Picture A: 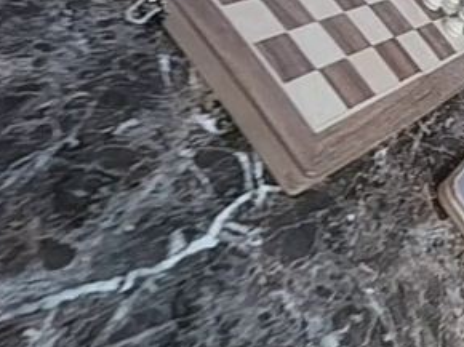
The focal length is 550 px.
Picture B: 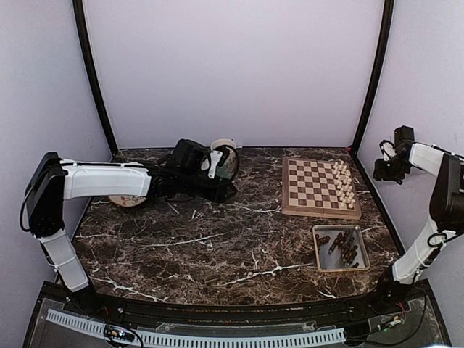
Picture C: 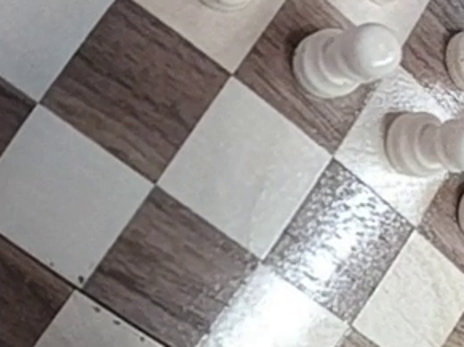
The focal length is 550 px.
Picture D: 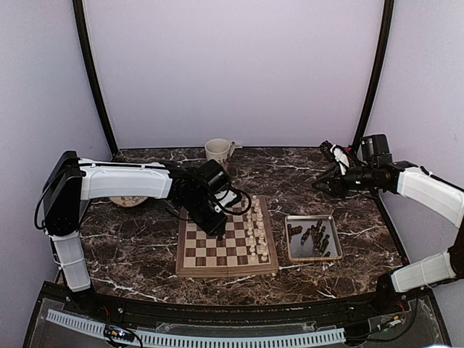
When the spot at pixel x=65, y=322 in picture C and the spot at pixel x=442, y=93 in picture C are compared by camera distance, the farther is the spot at pixel x=442, y=93 in picture C.
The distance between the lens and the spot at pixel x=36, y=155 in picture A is 25.9 cm.
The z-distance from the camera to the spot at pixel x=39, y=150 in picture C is 11.1 cm.
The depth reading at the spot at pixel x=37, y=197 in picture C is 11.1 cm.
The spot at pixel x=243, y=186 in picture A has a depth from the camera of 29.9 cm.
